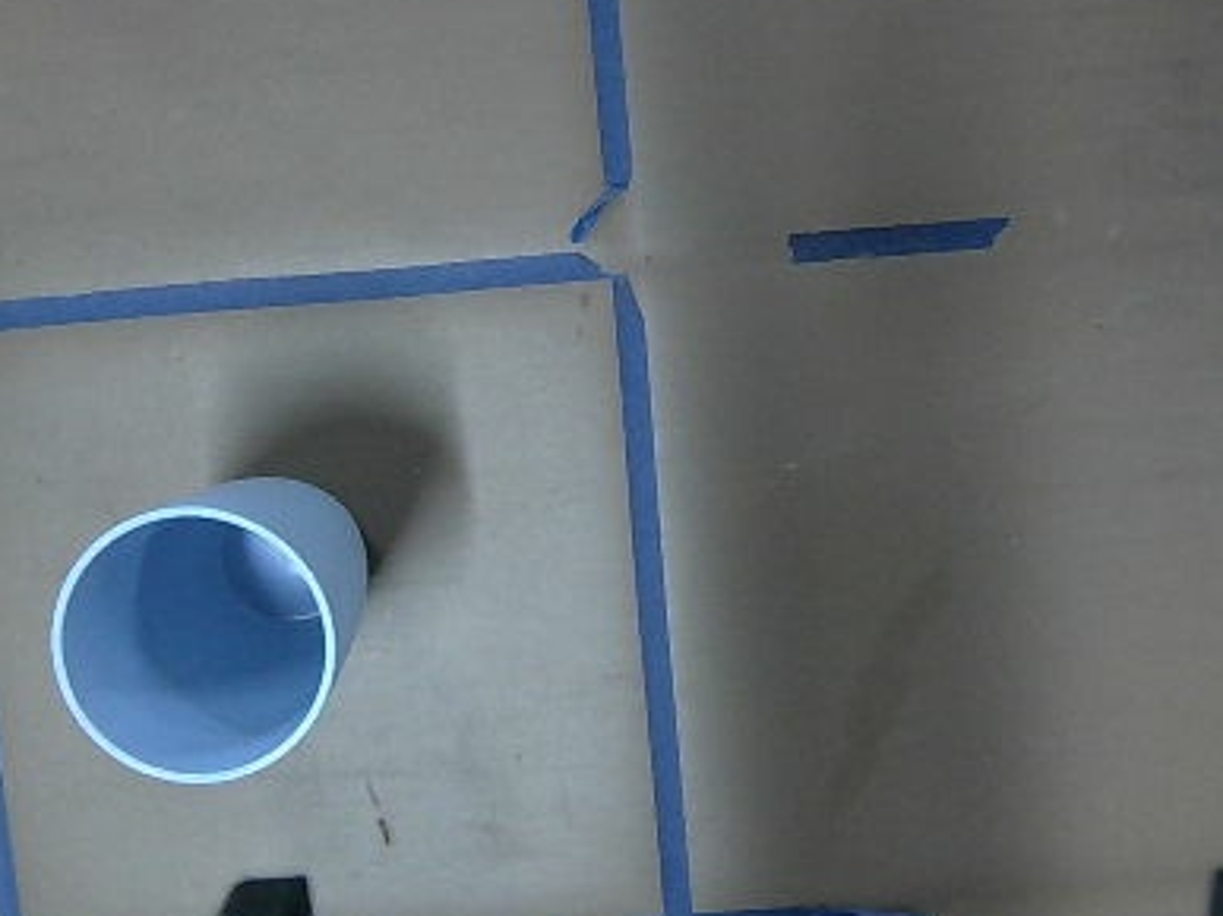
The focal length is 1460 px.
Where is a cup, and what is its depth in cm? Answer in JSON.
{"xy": [200, 623], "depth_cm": 48.6}
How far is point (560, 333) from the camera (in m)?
0.499
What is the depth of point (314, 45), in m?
0.488
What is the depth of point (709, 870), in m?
0.522
